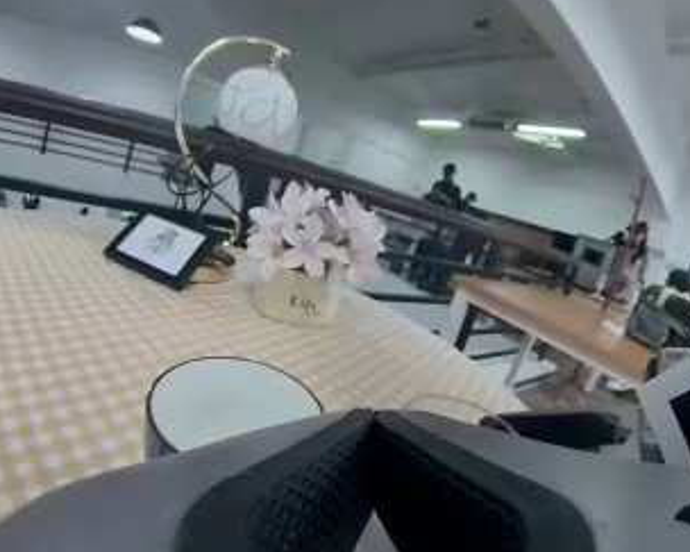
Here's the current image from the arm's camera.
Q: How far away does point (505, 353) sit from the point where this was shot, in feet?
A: I'd estimate 6.9 feet.
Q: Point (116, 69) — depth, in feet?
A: It's about 12.2 feet away.
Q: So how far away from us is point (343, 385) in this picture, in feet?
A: I'd estimate 1.2 feet.
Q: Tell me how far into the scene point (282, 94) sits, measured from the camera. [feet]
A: Maybe 1.6 feet.
